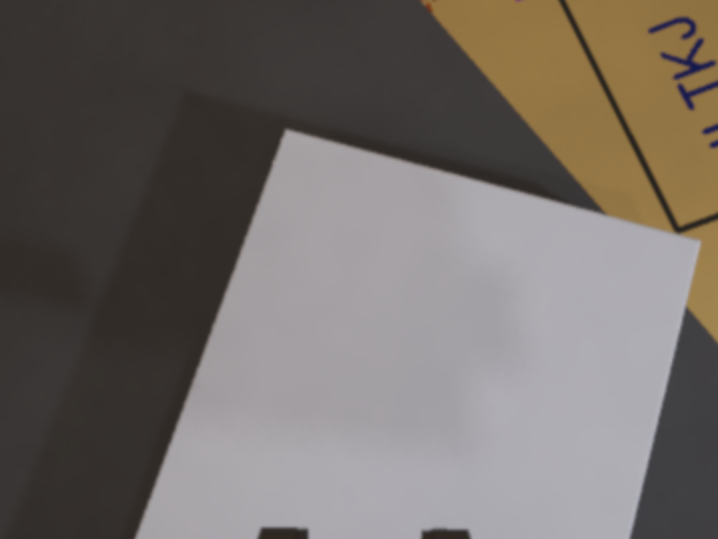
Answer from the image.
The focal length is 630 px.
Distance of the spot at [568, 311] from the lens?
=> 0.185 meters
How far is it from the box seen at [404, 421] over to the spot at [364, 505]?
=> 0.026 meters
How far from the camera would you say the spot at [341, 5] is?
=> 0.253 meters
i need the depth for the spot at [580, 397]
=> 0.180 meters
Where along the depth axis is the box seen at [404, 421], counting from the camera?
=> 0.187 meters
How far back from the lens is the spot at [153, 505]?
=> 0.194 meters
Looking at this photo, what's the depth of the spot at [364, 505]?
=> 0.185 meters
From the camera's point of view, is the spot at [25, 431] more than 0.2 meters away?
=> yep
